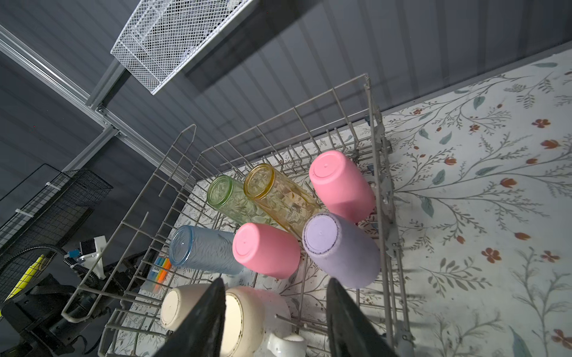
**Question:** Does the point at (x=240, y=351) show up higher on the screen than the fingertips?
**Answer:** no

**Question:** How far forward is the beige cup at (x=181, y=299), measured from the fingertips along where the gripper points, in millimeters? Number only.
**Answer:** 139

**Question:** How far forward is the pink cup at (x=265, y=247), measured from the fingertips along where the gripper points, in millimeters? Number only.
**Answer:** 161

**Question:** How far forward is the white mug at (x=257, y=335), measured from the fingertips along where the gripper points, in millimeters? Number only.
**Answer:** 75

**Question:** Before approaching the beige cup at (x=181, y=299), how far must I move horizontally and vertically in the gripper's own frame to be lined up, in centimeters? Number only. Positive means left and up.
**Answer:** [14.5, -22.1]

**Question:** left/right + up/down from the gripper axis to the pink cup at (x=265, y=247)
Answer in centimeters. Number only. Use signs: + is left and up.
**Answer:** [1.3, -14.0]

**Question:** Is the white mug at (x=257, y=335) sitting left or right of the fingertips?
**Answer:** left

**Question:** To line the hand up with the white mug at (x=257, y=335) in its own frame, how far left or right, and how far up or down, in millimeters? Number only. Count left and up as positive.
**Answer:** [20, -190]

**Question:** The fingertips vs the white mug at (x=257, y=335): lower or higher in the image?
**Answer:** higher

